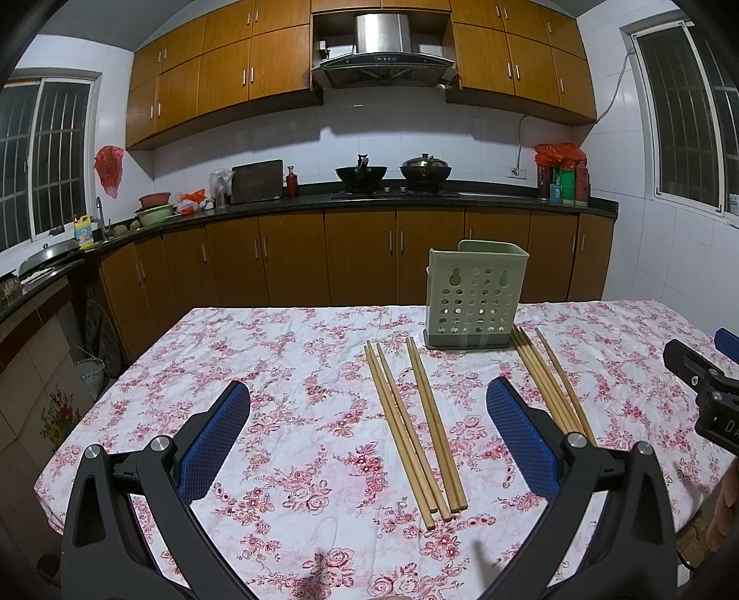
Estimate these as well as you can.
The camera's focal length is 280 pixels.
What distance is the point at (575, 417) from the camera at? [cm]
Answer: 23.8 cm.
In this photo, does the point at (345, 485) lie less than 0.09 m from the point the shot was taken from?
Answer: Nope.
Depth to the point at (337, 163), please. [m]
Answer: 1.853 m.
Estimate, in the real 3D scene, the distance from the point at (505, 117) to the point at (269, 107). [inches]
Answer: 68.0 in.
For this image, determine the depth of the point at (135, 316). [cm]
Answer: 124.5 cm.
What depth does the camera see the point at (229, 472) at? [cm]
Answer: 20.5 cm.
